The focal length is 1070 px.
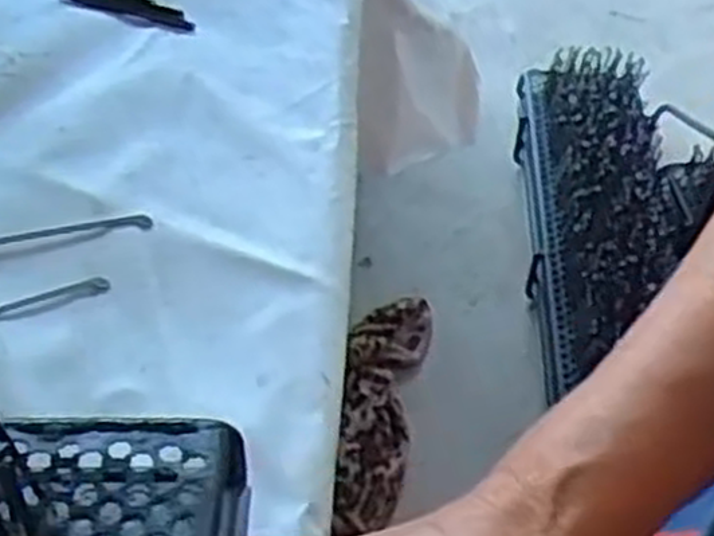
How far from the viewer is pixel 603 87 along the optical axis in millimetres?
1292

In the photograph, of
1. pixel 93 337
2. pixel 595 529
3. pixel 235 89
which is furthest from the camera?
pixel 235 89

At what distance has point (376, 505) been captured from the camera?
102.4cm

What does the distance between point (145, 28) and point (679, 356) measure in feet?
1.525

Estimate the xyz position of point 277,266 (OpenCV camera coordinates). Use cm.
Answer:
(-4.0, -0.1, 54.0)

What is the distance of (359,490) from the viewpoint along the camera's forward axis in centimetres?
102.8

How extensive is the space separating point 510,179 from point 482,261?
127 millimetres

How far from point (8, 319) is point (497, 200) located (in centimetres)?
85.9

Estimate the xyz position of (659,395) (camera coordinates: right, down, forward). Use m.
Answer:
(0.081, 0.034, 0.285)

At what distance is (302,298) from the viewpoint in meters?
0.525

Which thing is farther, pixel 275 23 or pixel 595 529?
pixel 275 23

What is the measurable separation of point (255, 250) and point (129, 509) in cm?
20.6

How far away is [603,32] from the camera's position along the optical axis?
158.2 cm

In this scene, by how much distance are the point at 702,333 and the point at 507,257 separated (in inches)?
38.58

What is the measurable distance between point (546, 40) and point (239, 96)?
1017 millimetres

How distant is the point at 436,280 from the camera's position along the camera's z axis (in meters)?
1.243

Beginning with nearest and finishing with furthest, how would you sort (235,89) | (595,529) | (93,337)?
(595,529), (93,337), (235,89)

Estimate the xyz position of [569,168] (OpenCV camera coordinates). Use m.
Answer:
(0.237, -0.111, 1.190)

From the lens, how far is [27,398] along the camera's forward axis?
490mm

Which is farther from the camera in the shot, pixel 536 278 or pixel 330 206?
pixel 536 278

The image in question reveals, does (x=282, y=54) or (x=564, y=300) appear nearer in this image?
(x=282, y=54)

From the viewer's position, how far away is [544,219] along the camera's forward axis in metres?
1.188

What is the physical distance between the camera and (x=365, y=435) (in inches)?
42.02
